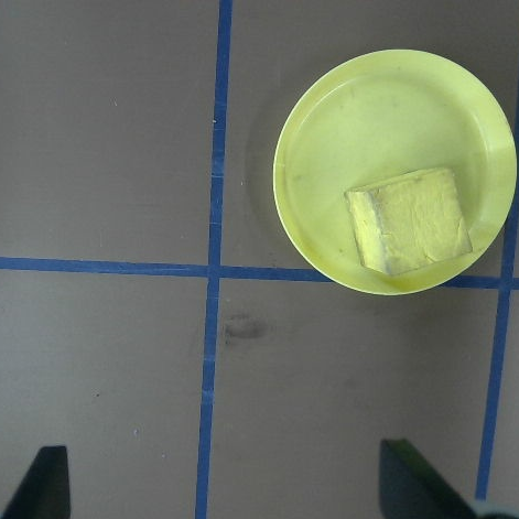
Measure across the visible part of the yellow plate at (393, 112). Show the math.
Physical size ≈ 18.4 cm
Opposite edges: (395, 50), (395, 293)
Apparent size = 293 − 50 = 243 px
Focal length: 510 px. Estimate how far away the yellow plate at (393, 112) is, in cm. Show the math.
Distance from the camera = focal length × physical size ÷ apparent size = 510 × 18.4 ÷ 243 = 38.6 cm
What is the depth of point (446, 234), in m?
0.348
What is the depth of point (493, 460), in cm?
42.8
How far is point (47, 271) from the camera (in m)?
0.419
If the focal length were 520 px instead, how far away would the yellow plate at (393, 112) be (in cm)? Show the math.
Distance from the camera = focal length × physical size ÷ apparent size = 520 × 18.4 ÷ 243 = 39.4 cm
